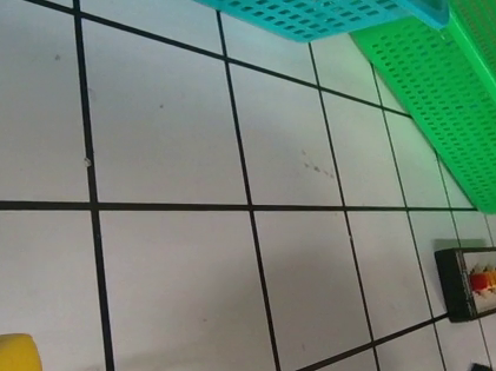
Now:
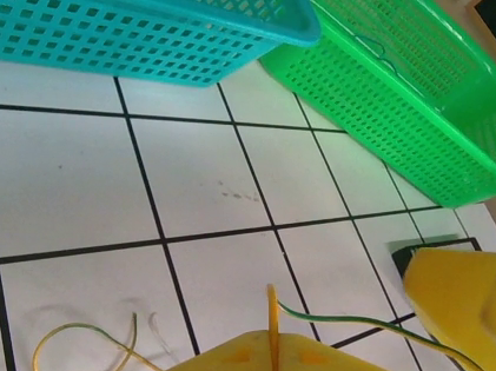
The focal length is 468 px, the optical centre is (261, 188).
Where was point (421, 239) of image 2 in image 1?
[457, 241]
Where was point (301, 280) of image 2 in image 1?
[361, 268]
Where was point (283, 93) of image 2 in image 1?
[362, 63]
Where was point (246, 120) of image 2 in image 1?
[330, 87]
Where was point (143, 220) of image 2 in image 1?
[234, 182]
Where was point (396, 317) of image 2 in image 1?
[432, 317]
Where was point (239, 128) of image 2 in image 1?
[323, 95]
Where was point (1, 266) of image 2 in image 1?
[101, 213]
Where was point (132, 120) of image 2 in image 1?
[230, 66]
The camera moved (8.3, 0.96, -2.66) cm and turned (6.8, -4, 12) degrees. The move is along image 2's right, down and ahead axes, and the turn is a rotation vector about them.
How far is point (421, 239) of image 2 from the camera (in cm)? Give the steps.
Same point in image 1: (457, 241)
Lens distortion: small
Without the rotation = (457, 241) rotated by (-6.8, 4, -12) degrees = (513, 253)
Shift in x = 513 - 421 = 92 px
Pixels from centre = 513 - 261 = 252 px
Depth = (focal length * move right - pixels from centre * move ahead) / shift = (468 * 8.3 - 252 * (-2.66)) / 92 = (3884.4 - (-670.32)) / 92 = 4554.72 / 92 = 49.5 cm
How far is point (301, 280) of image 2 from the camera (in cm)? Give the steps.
Same point in image 1: (361, 268)
Lens distortion: small
Without the rotation = (361, 268) rotated by (-6.8, 4, -12) degrees = (420, 301)
Shift in x = 420 - 301 = 119 px
Pixels from centre = 420 - 261 = 159 px
Depth = (focal length * move right - pixels from centre * move ahead) / shift = (468 * 8.3 - 159 * (-2.66)) / 119 = (3884.4 - (-422.94)) / 119 = 4307.34 / 119 = 36.2 cm
